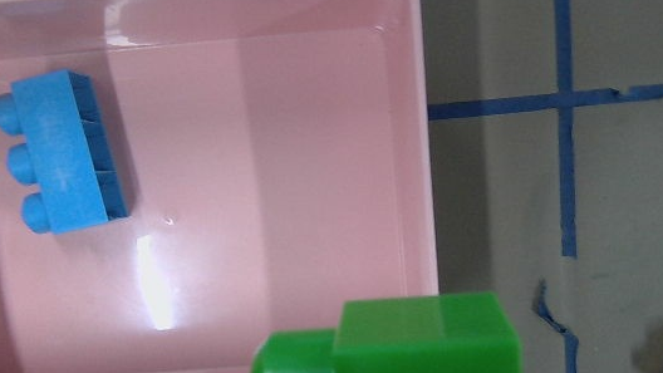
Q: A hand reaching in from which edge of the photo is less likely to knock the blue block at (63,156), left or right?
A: right
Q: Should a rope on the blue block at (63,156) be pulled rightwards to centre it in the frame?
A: yes
